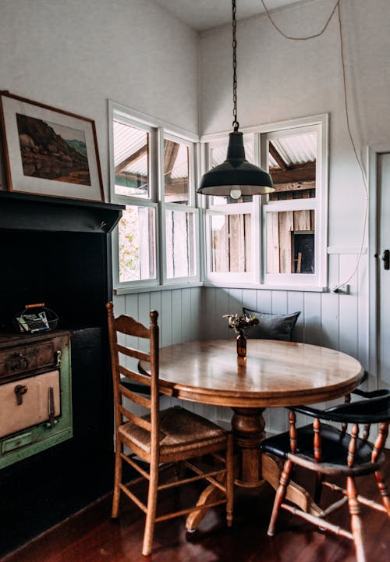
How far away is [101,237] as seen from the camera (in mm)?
2896

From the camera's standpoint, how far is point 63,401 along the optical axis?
265cm

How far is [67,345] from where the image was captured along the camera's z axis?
2.67 metres

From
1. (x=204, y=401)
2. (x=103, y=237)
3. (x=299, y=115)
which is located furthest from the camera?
(x=299, y=115)

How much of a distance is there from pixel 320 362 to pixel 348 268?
111 centimetres

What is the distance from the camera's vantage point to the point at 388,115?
3.20 metres

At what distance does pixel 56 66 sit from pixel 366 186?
2.27 metres

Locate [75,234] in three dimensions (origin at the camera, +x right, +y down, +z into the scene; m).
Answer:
(-0.79, -0.31, 2.95)

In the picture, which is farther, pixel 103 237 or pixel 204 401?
pixel 103 237

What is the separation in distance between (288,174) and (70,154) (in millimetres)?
1807

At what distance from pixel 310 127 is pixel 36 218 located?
7.58 ft

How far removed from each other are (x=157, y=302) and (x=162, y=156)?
119 centimetres

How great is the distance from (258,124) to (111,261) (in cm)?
176

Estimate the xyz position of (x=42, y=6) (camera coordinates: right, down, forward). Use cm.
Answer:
(-91, -163, 265)

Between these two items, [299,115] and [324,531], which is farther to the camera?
[299,115]

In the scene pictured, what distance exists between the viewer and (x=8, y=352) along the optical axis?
2328 mm

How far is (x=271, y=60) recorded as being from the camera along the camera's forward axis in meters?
3.67

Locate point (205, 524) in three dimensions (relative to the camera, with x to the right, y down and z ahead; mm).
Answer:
(56, 1285, 2363)

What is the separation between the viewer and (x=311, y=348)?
2916 mm

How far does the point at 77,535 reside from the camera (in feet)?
7.38

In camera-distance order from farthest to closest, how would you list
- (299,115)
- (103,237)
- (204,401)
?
(299,115), (103,237), (204,401)

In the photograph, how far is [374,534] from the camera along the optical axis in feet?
7.38

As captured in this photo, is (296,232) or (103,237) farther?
(296,232)
